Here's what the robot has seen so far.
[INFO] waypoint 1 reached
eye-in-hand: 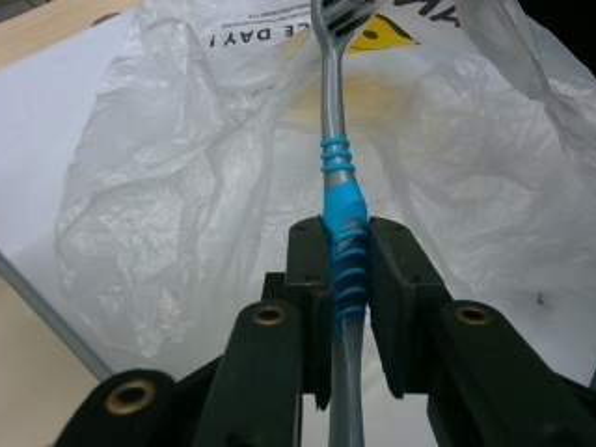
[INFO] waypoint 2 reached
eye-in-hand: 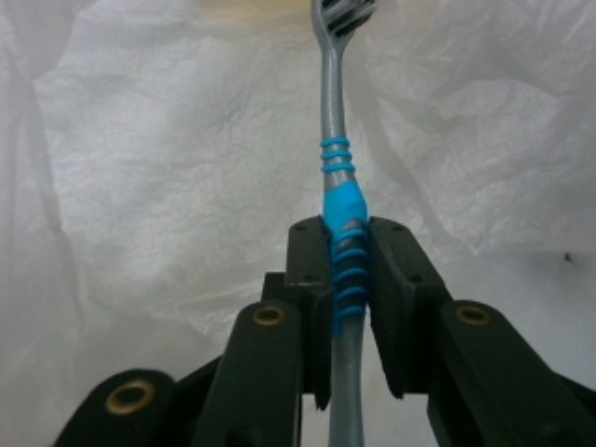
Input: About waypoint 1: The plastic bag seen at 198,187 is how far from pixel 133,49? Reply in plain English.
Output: I'd say 10 inches.
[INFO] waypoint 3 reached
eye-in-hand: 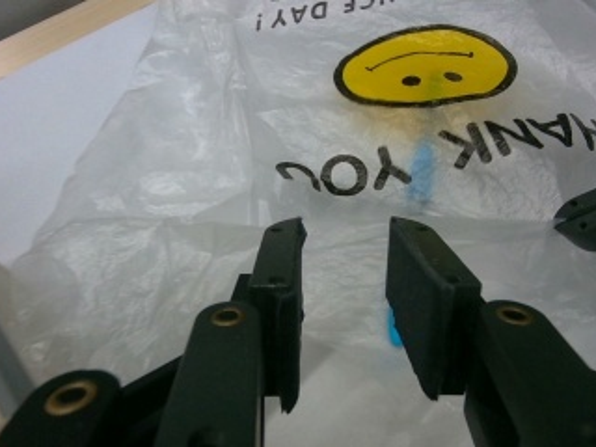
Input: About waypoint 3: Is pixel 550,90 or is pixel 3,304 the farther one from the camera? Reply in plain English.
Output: My answer is pixel 550,90.
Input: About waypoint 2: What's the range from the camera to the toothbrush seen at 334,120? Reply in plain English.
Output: Maybe 4 inches.
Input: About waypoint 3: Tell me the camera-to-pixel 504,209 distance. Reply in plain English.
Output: Depth: 9 inches.
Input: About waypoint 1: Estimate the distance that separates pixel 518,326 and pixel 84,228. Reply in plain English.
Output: Roughly 10 inches.
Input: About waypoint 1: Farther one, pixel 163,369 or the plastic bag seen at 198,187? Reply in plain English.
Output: Pixel 163,369, I'd say.
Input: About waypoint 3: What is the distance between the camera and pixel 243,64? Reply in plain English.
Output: 11 inches or so.
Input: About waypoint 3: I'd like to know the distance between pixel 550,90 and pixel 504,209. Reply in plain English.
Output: Around 4 inches.
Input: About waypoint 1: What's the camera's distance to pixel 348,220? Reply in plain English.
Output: It's about 4 inches away.
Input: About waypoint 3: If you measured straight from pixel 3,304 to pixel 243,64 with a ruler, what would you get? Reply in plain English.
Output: The distance is about 8 inches.
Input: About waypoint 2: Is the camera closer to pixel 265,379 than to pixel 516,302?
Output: Yes.
